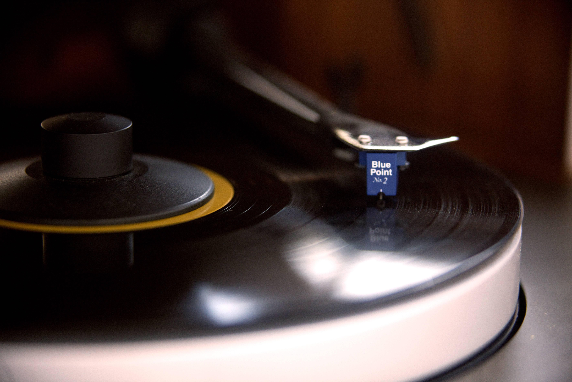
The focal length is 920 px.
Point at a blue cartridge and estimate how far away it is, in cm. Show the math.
Position in the image: (382, 172)
Edge pixels: (377, 194), (387, 152)
Size in pixels = sqrt((387 - 377)^2 + (194 - 152)^2) = 43 px
True size ≈ 1.5 cm
Distance = focal length * true size / size in pixels = 920 * 1.5 / 43 = 32.1 cm
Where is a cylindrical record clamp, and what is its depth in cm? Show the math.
Position in the image: (87, 145)
Edge pixels: (42, 146), (131, 144)
Size in pixels = sqrt((131 - 42)^2 + (146 - 144)^2) = 89 px
True size ≈ 3.1 cm
Distance = focal length * true size / size in pixels = 920 * 3.1 / 89 = 32.0 cm
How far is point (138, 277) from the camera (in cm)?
26.5
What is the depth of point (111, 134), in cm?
31.9
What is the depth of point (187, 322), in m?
0.24
